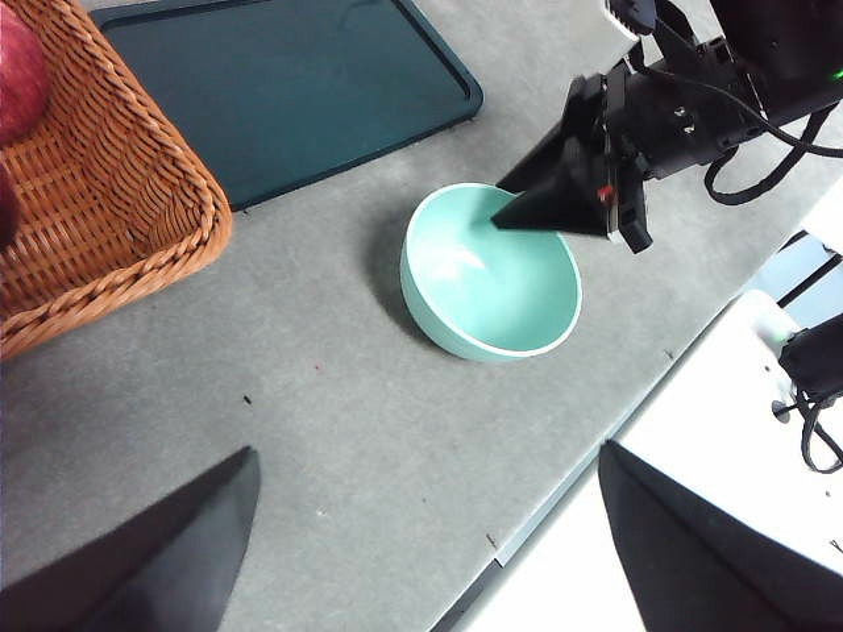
Which direction along the image's vertical axis must the gripper shift to point at the tray seen at (x=283, y=86)?
=> up
How far should the end effector advance along its axis to be level with the tray seen at (x=283, y=86)? Give it in meters. Just the number.
=> 0.355
How much lateral travel brings the tool tip in line with the tray seen at (x=283, y=86)? Give it in meters.
=> left: 0.106
